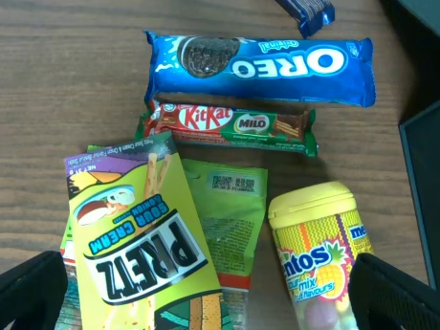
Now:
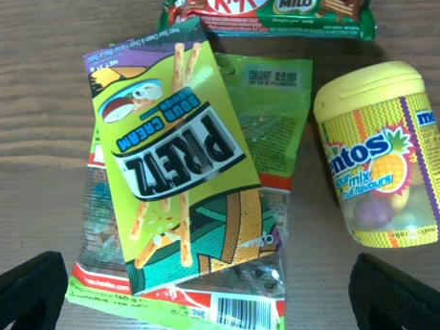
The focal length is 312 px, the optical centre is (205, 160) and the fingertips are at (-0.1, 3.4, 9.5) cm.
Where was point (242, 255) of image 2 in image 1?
out of view
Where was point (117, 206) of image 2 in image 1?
[83, 307]
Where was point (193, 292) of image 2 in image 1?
out of view
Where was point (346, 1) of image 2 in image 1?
[293, 125]
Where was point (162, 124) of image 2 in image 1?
[133, 229]
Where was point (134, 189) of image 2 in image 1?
[102, 293]
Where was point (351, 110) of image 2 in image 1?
[298, 223]
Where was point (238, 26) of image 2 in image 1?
[204, 139]
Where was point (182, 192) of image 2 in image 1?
[148, 296]
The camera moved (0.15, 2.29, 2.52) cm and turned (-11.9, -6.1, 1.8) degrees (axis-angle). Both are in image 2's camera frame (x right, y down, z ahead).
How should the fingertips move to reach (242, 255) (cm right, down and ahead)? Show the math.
Same point in image 1: out of view, so can't triangulate
Depth by eye ≈ 15.3 cm
Right of the camera = (x - centre x) * depth / focal length = (242 - 205) * 15.3 / 312 = 1.8 cm
Down from the camera = (y - centre y) * depth / focal length = (255 - 160) * 15.3 / 312 = 4.7 cm
From the fingertips = (right, down, depth) - fingertips = (1.8, 4.7, 15.3) - (-0.1, 3.4, 9.5) = (1.9, 1.3, 5.8) cm
Between the fingers? no
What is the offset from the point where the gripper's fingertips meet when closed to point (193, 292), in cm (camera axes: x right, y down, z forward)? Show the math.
Same point in image 1: out of view, so can't triangulate
Depth by eye ≈ 18.1 cm
Right of the camera = (x - centre x) * depth / focal length = (193 - 205) * 18.1 / 312 = -0.7 cm
Down from the camera = (y - centre y) * depth / focal length = (292 - 160) * 18.1 / 312 = 7.7 cm
From the fingertips = (right, down, depth) - fingertips = (-0.7, 7.7, 18.1) - (-0.1, 3.4, 9.5) = (-0.6, 4.3, 8.6) cm
Between the fingers? no
